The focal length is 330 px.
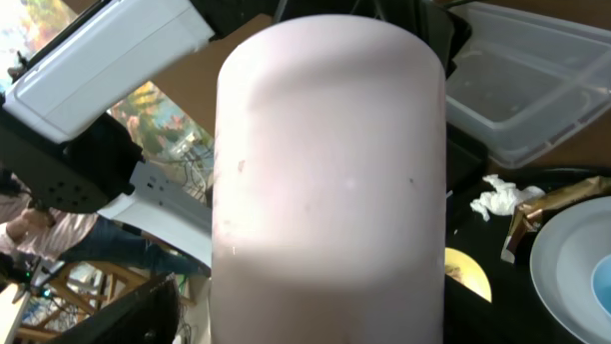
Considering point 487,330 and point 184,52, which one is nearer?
point 487,330

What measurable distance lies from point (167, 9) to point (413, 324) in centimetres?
23.2

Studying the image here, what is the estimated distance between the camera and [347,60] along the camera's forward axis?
7.3 cm

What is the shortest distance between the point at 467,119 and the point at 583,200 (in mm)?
175

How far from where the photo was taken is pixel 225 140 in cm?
8.3

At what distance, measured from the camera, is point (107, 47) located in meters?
0.229

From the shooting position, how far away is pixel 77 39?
8.94 inches

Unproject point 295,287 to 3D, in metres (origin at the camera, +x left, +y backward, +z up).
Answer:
(0.002, -0.068, -0.024)

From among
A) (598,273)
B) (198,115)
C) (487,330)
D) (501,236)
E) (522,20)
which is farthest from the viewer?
(198,115)

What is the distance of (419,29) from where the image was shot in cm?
15.3

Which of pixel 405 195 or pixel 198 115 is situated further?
pixel 198 115

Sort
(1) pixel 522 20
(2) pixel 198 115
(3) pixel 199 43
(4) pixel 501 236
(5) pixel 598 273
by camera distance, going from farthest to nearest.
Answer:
(2) pixel 198 115
(1) pixel 522 20
(4) pixel 501 236
(5) pixel 598 273
(3) pixel 199 43

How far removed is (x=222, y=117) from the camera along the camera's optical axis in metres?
0.085

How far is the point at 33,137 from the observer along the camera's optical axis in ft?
0.862

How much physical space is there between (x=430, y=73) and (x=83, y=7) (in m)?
0.814

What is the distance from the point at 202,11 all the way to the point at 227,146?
17.5 centimetres

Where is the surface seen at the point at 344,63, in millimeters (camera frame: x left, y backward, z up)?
(-9, -73, 24)

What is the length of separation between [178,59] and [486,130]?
1.349 feet

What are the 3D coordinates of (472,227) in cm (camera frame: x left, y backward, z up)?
(-24.2, -47.2, -8.0)

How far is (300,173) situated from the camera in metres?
0.071

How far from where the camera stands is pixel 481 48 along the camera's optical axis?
0.677 meters

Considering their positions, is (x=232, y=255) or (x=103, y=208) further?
(x=103, y=208)

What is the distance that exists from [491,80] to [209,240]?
57.9 cm
